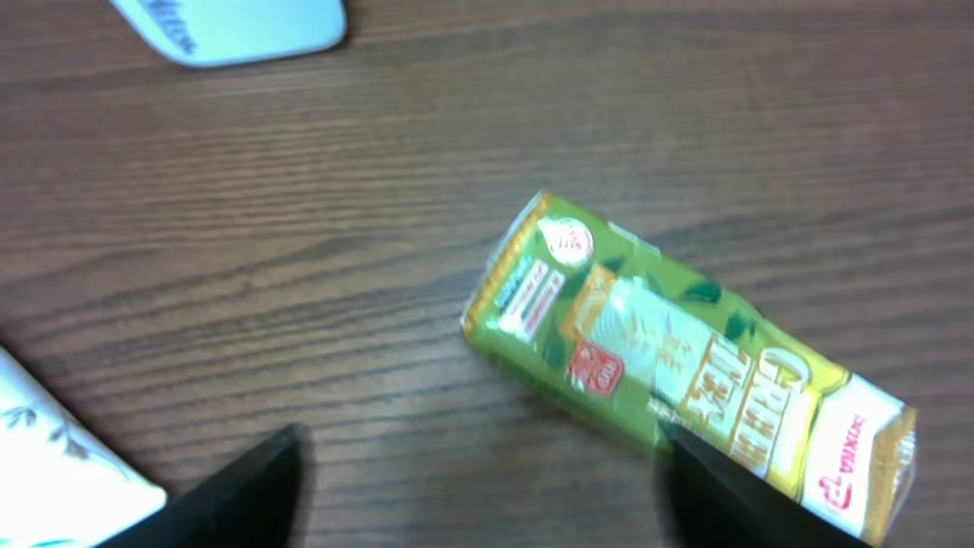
* **the yellow Pokka green tea packet at (644, 344) maximum length:** 139 mm
